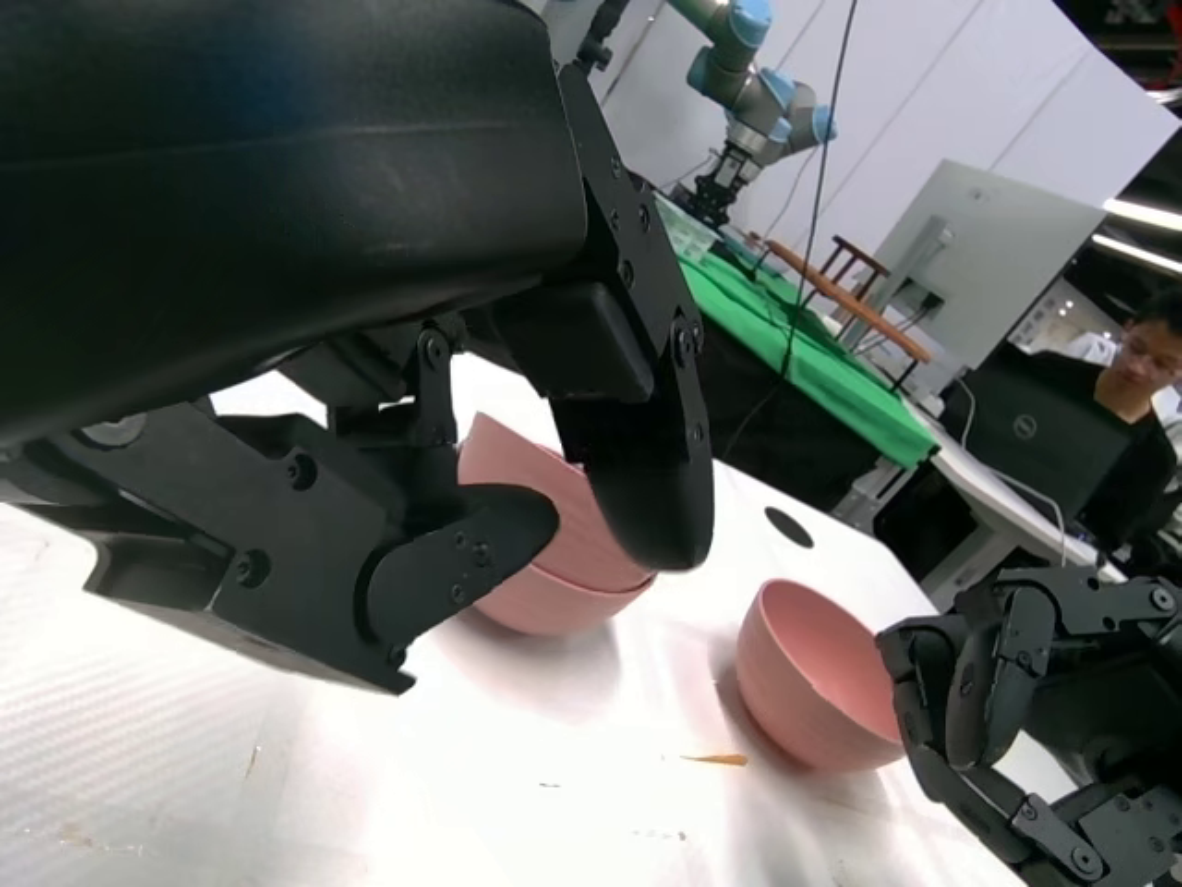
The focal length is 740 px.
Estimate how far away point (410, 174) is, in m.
0.07
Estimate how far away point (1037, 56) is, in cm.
209.0
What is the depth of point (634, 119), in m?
1.98
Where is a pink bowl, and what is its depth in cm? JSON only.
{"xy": [806, 697], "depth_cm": 36.7}
